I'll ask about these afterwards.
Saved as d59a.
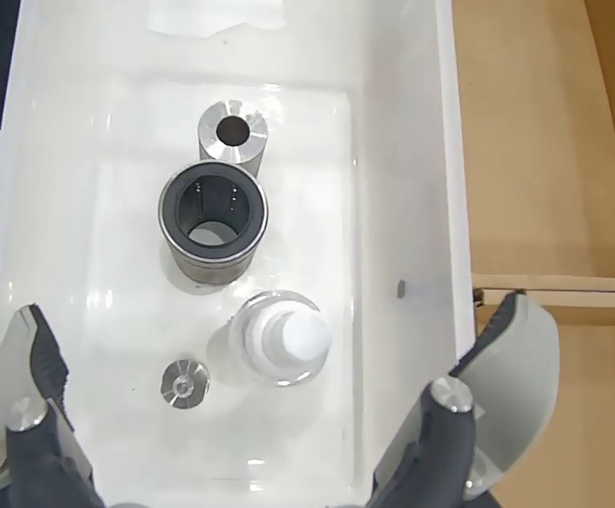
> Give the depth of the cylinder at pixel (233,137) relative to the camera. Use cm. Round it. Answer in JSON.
{"result_cm": 21}
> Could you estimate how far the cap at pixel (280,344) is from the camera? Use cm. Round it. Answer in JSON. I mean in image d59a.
{"result_cm": 11}
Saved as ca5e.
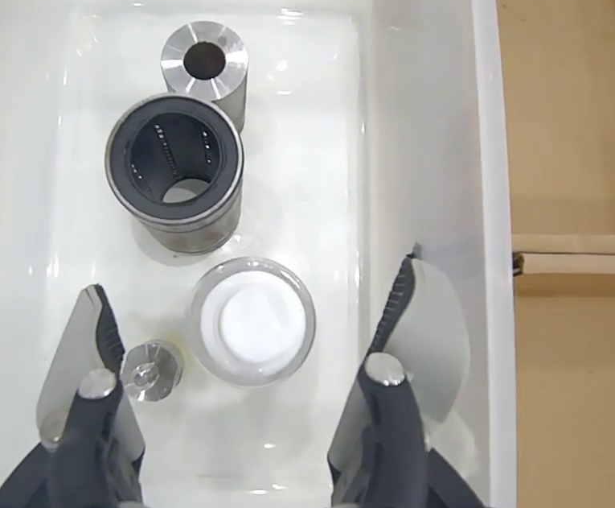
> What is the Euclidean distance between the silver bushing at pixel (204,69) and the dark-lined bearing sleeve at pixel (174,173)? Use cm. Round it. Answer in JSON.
{"result_cm": 5}
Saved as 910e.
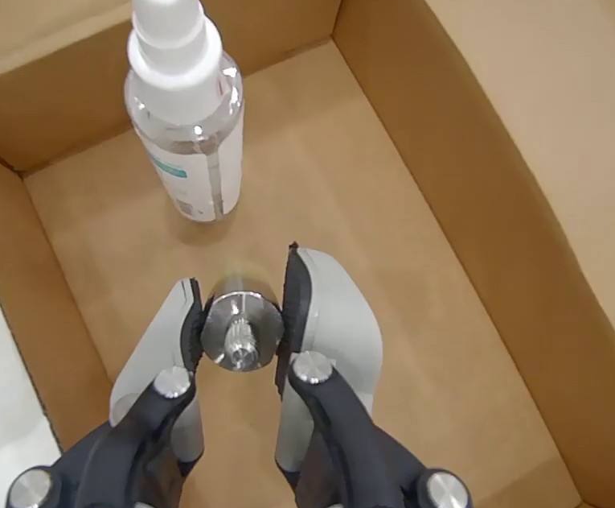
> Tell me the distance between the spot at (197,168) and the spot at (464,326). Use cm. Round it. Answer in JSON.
{"result_cm": 17}
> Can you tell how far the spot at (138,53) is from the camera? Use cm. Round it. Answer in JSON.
{"result_cm": 10}
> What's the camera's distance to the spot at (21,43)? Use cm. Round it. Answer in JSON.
{"result_cm": 15}
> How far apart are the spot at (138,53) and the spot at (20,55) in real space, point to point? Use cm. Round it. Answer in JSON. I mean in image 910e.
{"result_cm": 9}
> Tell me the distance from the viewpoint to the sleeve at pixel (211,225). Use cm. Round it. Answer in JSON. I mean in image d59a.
{"result_cm": 24}
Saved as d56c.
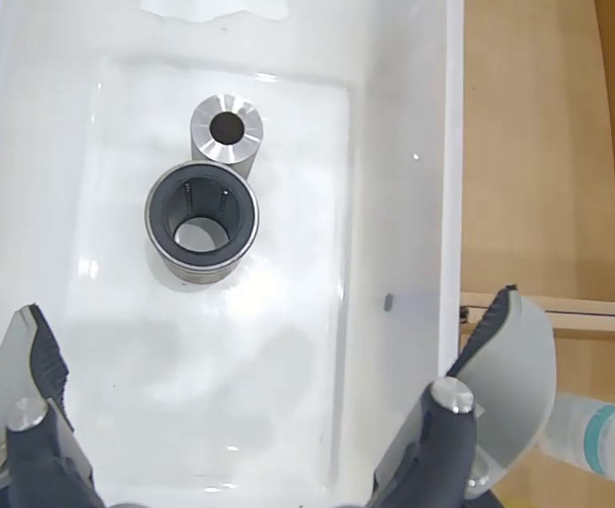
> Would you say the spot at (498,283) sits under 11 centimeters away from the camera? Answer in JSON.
{"result": false}
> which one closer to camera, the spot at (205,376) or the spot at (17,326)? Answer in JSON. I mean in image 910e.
{"result": "spot at (17,326)"}
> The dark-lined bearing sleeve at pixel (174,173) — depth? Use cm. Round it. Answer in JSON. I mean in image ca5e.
{"result_cm": 19}
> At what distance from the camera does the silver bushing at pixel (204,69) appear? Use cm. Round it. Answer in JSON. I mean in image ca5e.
{"result_cm": 17}
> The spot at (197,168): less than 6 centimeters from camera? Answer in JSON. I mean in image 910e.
{"result": false}
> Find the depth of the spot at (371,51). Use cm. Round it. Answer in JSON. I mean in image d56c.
{"result_cm": 24}
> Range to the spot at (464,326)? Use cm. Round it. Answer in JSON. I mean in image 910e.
{"result_cm": 22}
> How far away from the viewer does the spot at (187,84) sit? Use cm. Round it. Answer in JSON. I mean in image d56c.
{"result_cm": 25}
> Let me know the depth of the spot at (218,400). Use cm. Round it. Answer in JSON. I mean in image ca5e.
{"result_cm": 20}
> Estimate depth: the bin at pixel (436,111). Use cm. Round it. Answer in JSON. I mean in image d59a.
{"result_cm": 19}
